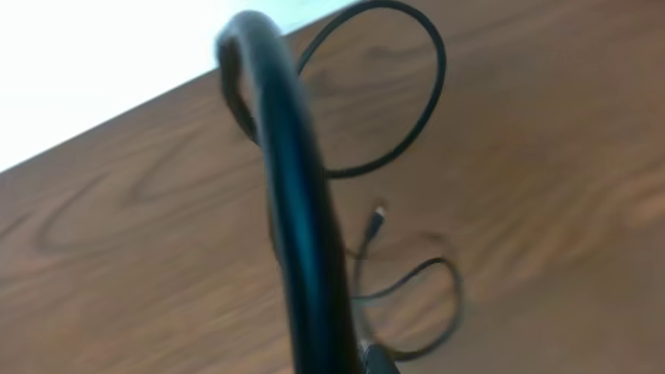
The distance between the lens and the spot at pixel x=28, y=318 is 48 centimetres.
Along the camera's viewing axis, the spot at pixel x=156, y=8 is 45 centimetres out.
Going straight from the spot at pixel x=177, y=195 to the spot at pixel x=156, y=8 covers 18 centimetres.
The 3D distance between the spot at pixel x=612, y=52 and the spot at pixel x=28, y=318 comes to 64 centimetres.
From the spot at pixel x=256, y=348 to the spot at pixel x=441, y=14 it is 40 centimetres.
